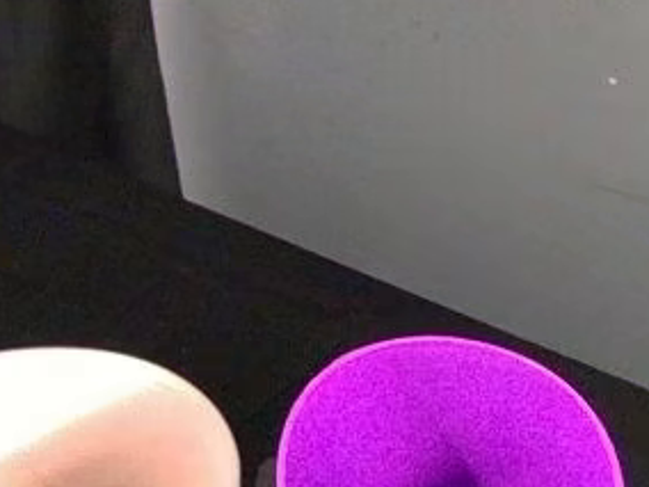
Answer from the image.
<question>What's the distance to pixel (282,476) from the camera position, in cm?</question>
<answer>14.3 centimeters</answer>
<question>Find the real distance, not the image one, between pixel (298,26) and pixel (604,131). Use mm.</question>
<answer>312 millimeters</answer>
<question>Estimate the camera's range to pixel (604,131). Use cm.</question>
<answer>70.0 centimeters</answer>
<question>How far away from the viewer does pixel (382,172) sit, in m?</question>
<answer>0.855 meters</answer>
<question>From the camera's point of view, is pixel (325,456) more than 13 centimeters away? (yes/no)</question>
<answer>yes</answer>
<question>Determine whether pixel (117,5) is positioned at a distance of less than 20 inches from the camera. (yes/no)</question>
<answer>no</answer>
